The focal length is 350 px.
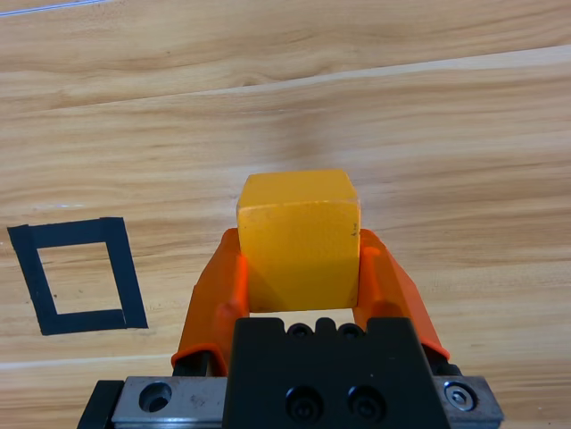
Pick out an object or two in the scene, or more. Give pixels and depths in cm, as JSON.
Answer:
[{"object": "yellow cube", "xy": [299, 234], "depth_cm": 11.9}]

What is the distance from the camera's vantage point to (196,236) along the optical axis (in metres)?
0.282

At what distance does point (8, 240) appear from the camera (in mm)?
293

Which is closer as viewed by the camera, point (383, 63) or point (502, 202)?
point (383, 63)

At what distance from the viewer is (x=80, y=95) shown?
257 mm

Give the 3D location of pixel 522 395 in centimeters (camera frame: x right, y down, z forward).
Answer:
(21.1, 15.4, 30.8)

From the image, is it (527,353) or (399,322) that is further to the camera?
(527,353)

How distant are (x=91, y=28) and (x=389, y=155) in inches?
9.11

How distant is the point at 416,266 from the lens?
280 millimetres

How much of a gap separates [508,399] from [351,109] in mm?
290

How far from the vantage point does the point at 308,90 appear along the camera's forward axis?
0.813 feet

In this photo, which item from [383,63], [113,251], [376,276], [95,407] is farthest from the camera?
[113,251]

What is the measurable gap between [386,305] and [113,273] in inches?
10.35

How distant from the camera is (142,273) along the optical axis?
0.965ft

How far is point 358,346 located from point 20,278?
1.102ft

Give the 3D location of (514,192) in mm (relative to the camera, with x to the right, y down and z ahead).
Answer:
(172, -22, 260)

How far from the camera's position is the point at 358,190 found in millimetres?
266

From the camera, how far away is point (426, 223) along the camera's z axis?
27.0cm
